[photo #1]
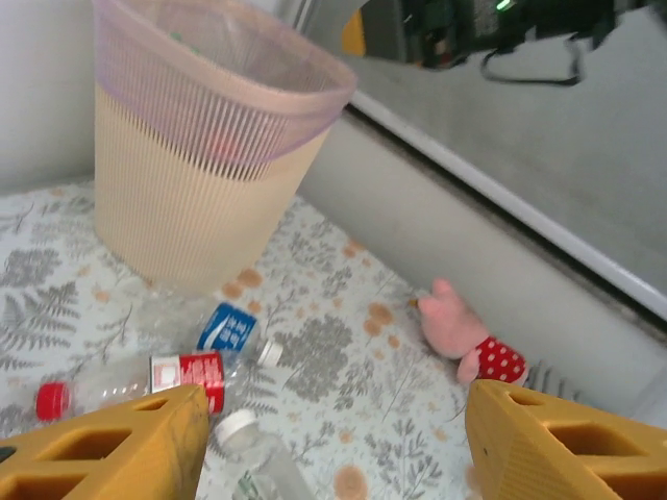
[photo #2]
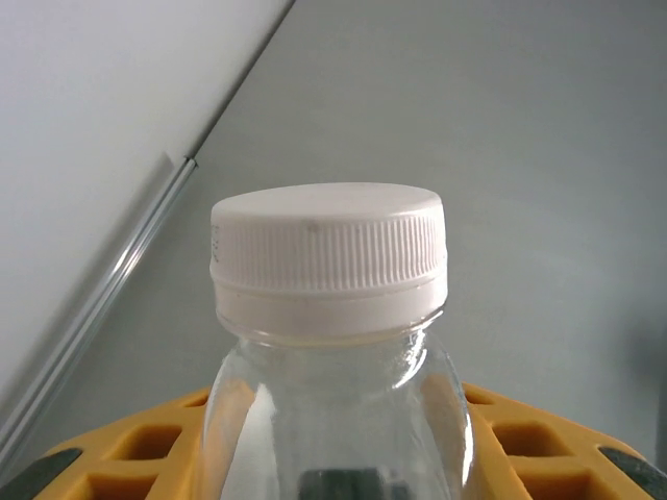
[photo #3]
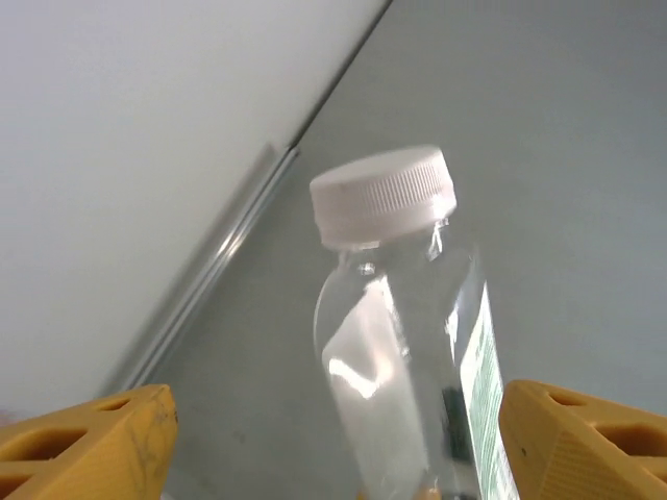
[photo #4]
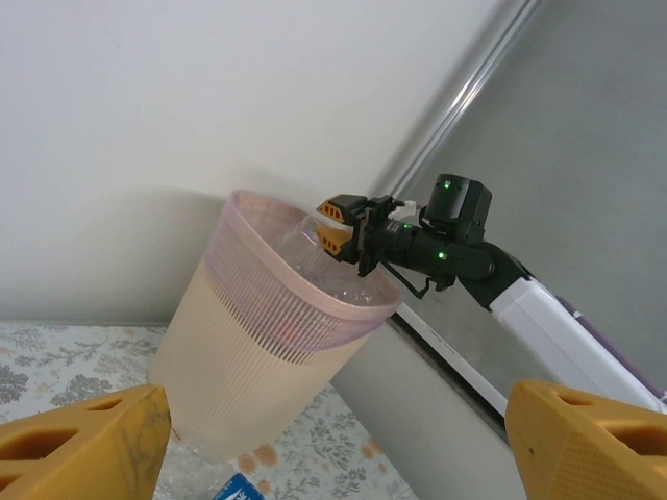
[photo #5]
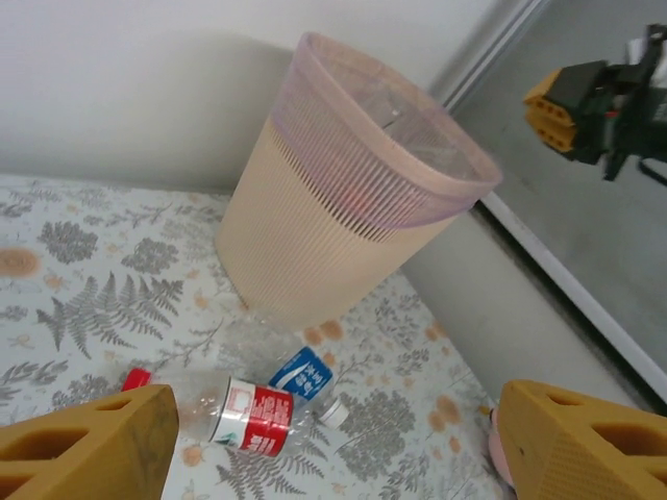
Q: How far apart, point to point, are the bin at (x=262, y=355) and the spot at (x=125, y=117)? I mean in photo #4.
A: About 34.6 centimetres.
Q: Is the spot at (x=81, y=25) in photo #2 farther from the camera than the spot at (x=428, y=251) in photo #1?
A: No.
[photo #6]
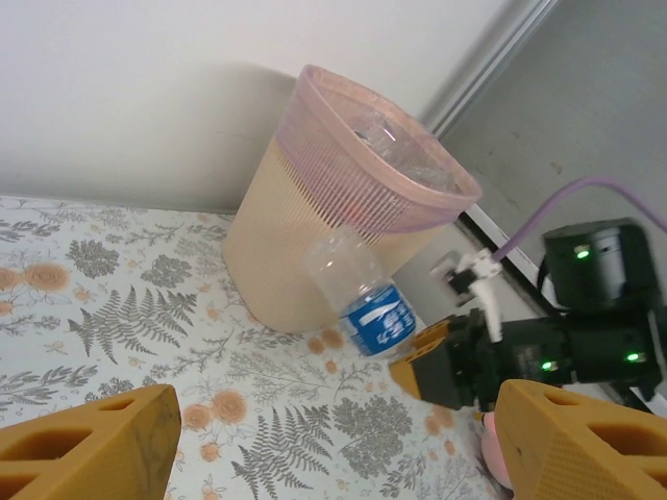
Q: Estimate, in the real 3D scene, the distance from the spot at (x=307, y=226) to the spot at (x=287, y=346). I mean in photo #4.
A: About 26.6 centimetres.
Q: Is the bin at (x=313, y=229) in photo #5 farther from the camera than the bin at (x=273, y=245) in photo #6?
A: No.
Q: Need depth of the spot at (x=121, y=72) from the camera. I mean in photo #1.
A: About 37.2 centimetres.
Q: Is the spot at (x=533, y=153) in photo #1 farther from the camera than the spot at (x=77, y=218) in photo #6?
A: Yes.
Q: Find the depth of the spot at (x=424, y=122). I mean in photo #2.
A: About 101.4 centimetres.
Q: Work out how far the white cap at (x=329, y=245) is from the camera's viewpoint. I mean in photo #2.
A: About 6.5 centimetres.
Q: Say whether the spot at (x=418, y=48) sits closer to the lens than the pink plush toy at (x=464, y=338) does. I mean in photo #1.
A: Yes.
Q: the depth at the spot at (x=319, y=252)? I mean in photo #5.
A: About 44.3 centimetres.
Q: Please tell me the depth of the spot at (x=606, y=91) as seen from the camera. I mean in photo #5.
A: About 35.0 centimetres.
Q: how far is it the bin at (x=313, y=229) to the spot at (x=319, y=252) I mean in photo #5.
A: About 2.7 centimetres.
